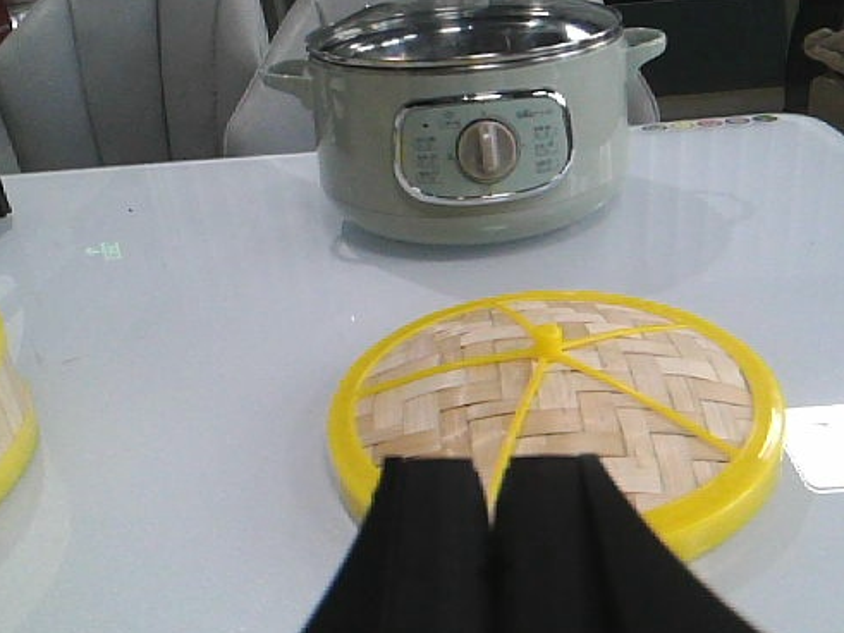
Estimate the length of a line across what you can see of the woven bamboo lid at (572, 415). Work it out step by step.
True span ≈ 21.4 cm
Edges: (341, 386), (781, 443)
Span in pixels = √((781 - 341)² + (443 - 386)²) = 444 px
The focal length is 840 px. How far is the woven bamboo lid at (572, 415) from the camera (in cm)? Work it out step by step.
Depth = focal length · true span / span in pixels = 840 · 21.4 / 444 = 40.5 cm
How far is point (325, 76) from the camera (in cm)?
59.1
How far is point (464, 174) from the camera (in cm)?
56.5
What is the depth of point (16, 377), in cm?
43.9
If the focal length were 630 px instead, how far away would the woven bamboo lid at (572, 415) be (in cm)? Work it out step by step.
Depth = focal length · true span / span in pixels = 630 · 21.4 / 444 = 30.4 cm
